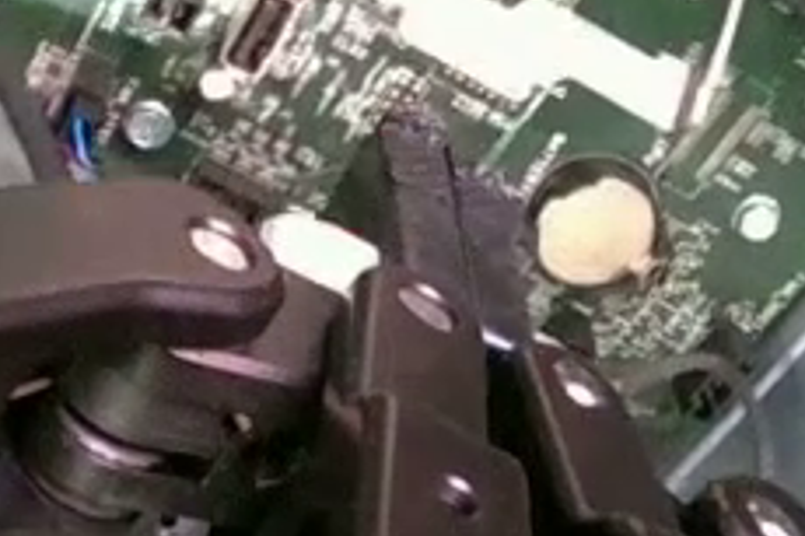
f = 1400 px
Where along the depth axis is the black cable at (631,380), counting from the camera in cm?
24.4 cm
